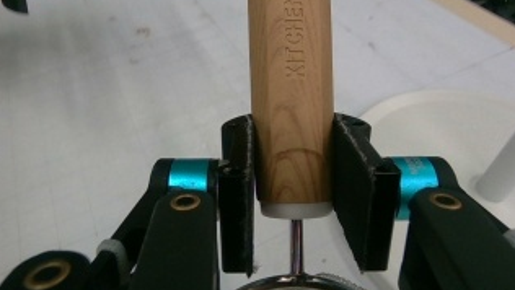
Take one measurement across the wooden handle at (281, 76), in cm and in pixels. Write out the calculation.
True size ≈ 2.2 cm
Edges: (252, 78), (332, 75)
Size in pixels = √((332 - 252)² + (78 - 75)²) = 80 px
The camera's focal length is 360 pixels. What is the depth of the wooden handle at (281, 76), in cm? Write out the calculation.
Depth = focal length × true size / size in pixels = 360 × 2.2 / 80 = 9.9 cm
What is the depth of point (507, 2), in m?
1.49
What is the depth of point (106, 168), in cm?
27.2
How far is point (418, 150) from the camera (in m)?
0.26
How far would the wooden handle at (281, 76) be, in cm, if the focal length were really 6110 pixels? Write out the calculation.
Depth = focal length × true size / size in pixels = 6110 × 2.2 / 80 = 168.0 cm
